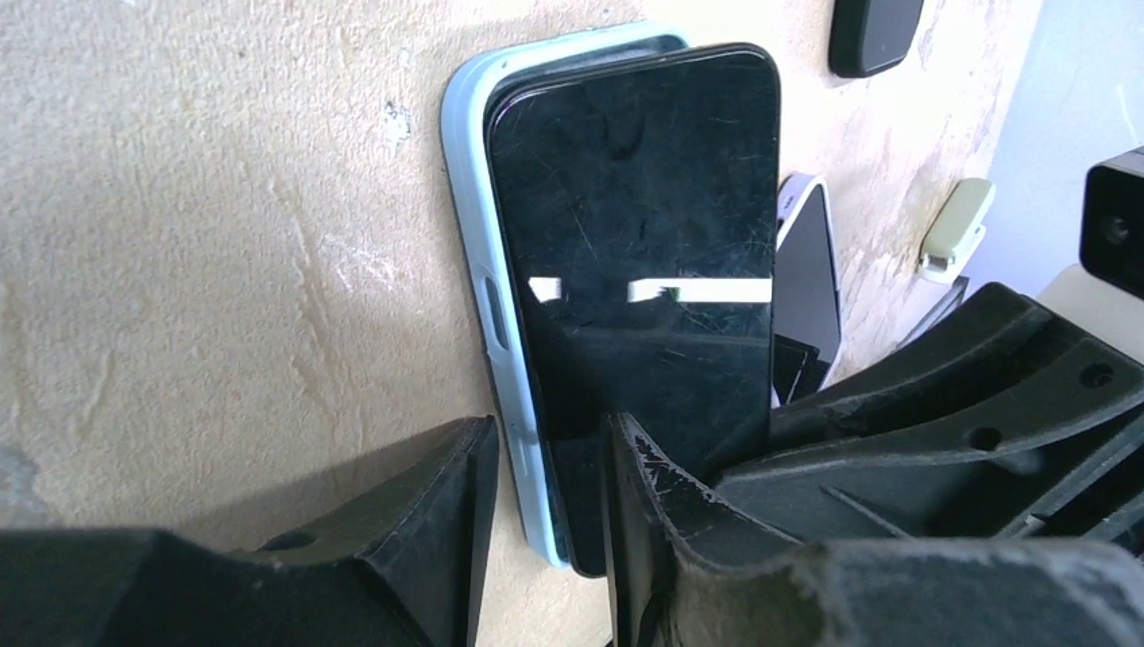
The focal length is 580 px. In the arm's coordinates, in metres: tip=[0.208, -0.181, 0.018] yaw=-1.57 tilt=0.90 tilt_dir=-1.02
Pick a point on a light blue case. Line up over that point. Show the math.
Light blue case: at (645, 39)
Where the gripper would land: (550, 426)
Offset right in the image ≈ 0.033 m
Offset up in the image ≈ 0.090 m
Image right, in the arm's axes = (cos(yaw), sin(yaw)) = (cos(-1.57), sin(-1.57)) = (0.001, -1.000)
Image up, in the arm's axes = (-sin(yaw), cos(yaw)) = (1.000, 0.001)
Move = offset right · image right + offset up · image up = 0.033 · (0.001, -1.000) + 0.090 · (1.000, 0.001) = (0.090, -0.033) m
Target = tip + move = (0.208, -0.181) + (0.090, -0.033) = (0.298, -0.214) m
Distance to move = √(0.090² + (-0.033)²) = 0.096 m
Lined up already (within 0.02 m)? 0.096 ≥ 0.02, so no
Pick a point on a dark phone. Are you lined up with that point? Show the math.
Dark phone: at (633, 142)
Where the gripper would land: (550, 426)
Offset right in the image ≈ 0.018 m
Offset up in the image ≈ 0.069 m
Image right, in the arm's axes = (cos(yaw), sin(yaw)) = (cos(-1.57), sin(-1.57)) = (0.001, -1.000)
Image up, in the arm's axes = (-sin(yaw), cos(yaw)) = (1.000, 0.001)
Move = offset right · image right + offset up · image up = 0.018 · (0.001, -1.000) + 0.069 · (1.000, 0.001) = (0.069, -0.018) m
Target = tip + move = (0.208, -0.181) + (0.069, -0.018) = (0.277, -0.199) m
Distance to move = √(0.069² + (-0.018)²) = 0.071 m
Lined up (within 0.02 m)? 0.071 ≥ 0.02, so no
